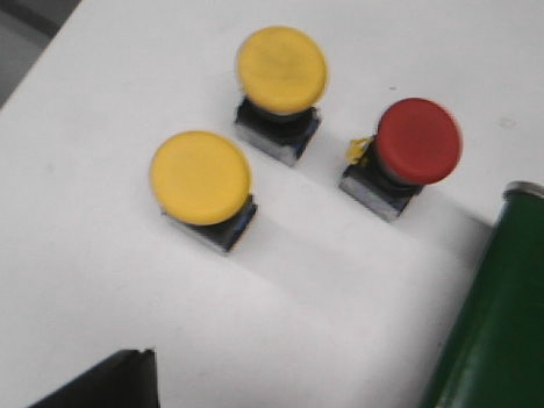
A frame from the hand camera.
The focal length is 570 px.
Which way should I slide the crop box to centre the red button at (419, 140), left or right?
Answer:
Right
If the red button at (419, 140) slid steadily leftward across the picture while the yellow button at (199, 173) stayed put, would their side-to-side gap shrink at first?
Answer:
Yes
